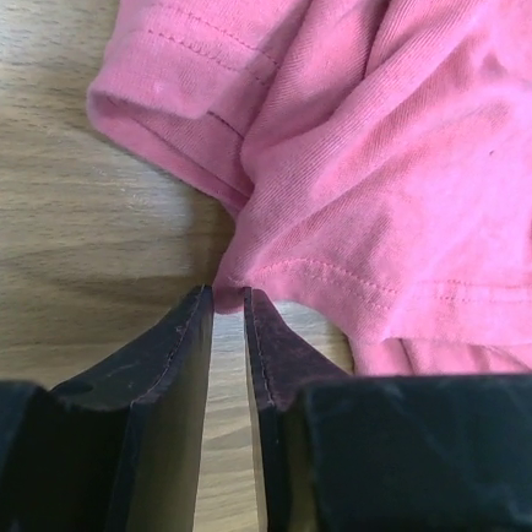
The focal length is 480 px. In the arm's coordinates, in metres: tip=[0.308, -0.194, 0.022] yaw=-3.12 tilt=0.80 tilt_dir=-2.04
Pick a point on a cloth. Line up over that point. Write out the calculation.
Cloth: at (405, 115)
Spot straight below the gripper: (223, 294)
Gap right in the picture ≈ 0.046 m
Gap up in the picture ≈ 0.054 m
Picture right, in the arm's axes = (cos(yaw), sin(yaw)) = (cos(-3.12), sin(-3.12)) = (-1.000, -0.022)
Picture up, in the arm's axes = (-sin(yaw), cos(yaw)) = (0.022, -1.000)
Move = gap right × picture right + gap up × picture up = 0.046 × (-1.000, -0.022) + 0.054 × (0.022, -1.000) = (-0.045, -0.055) m
Target = tip + move = (0.308, -0.194) + (-0.045, -0.055) = (0.263, -0.249) m
Length of the move = √((-0.045)² + (-0.055)²) = 0.071 m
Lined up to begin with (within 0.02 m)? 0.071 ≥ 0.02, so no
